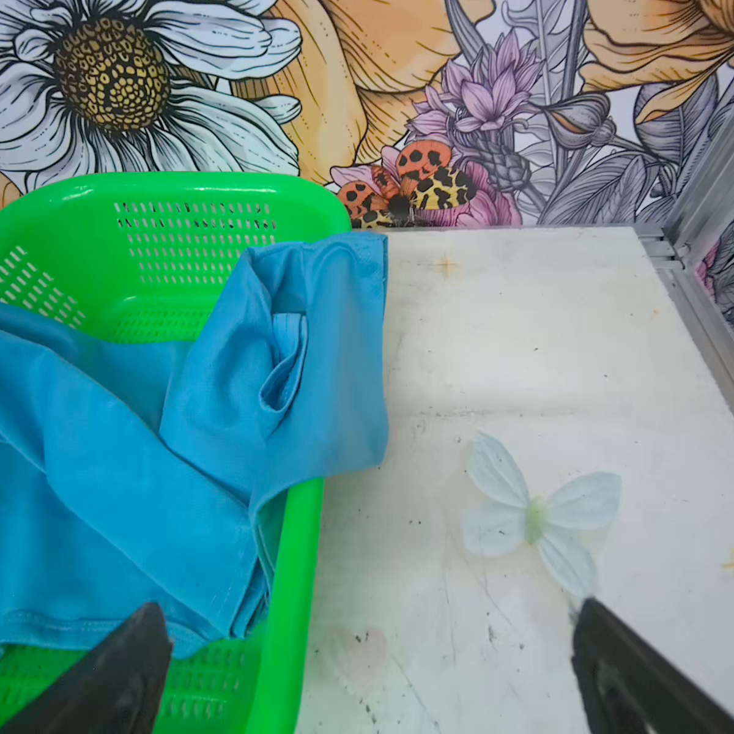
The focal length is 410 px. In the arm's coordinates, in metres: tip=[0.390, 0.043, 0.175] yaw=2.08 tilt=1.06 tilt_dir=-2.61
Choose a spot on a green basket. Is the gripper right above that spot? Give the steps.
Green basket: at (110, 251)
Spot straight below the gripper: (378, 658)
Gap right in the picture ≈ -0.226 m
Gap up in the picture ≈ 0.281 m
Picture right, in the arm's axes = (cos(yaw), sin(yaw)) = (cos(2.08), sin(2.08)) = (-0.487, 0.873)
Picture up, in the arm's axes = (-sin(yaw), cos(yaw)) = (-0.873, -0.487)
Move = gap right × picture right + gap up × picture up = -0.226 × (-0.487, 0.873) + 0.281 × (-0.873, -0.487) = (-0.135, -0.334) m
New position = tip + move = (0.390, 0.043) + (-0.135, -0.334) = (0.255, -0.291) m
Length of the move = √((-0.135)² + (-0.334)²) = 0.360 m
Lined up (within 0.02 m)? 0.360 ≥ 0.02, so no
